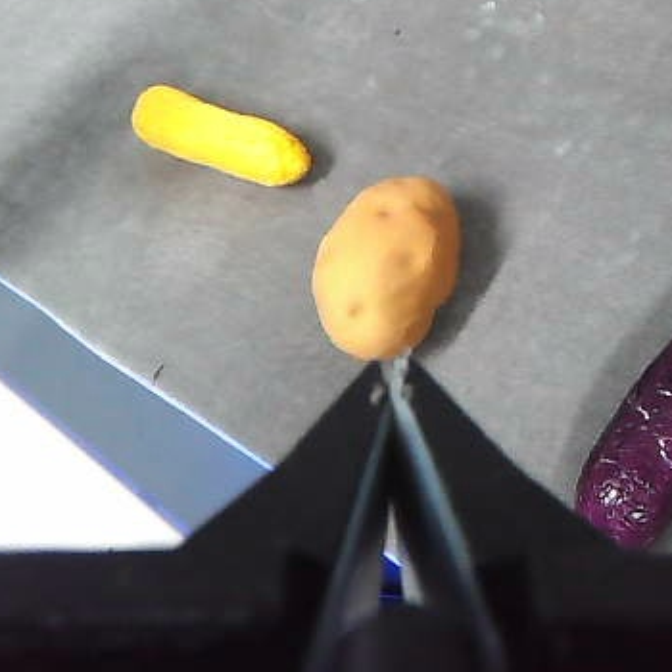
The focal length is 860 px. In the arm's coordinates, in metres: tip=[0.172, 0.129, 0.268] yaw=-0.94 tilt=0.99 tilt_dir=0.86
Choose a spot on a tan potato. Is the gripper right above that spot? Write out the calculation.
Tan potato: pixel (388, 254)
Going straight down, the gripper lands at: (600, 627)
Offset right in the image ≈ -0.069 m
Offset up in the image ≈ 0.147 m
Image right, in the arm's axes = (cos(yaw), sin(yaw)) = (cos(-0.94), sin(-0.94)) = (0.590, -0.808)
Image up, in the arm's axes = (-sin(yaw), cos(yaw)) = (0.808, 0.590)
Move = offset right × image right + offset up × image up = -0.069 × (0.590, -0.808) + 0.147 × (0.808, 0.590) = (0.078, 0.142) m
Target = tip + move = (0.172, 0.129) + (0.078, 0.142) = (0.250, 0.271) m
Distance to move = √(0.078² + 0.142²) = 0.162 m
Lined up (within 0.02 m)? 0.162 ≥ 0.02, so no
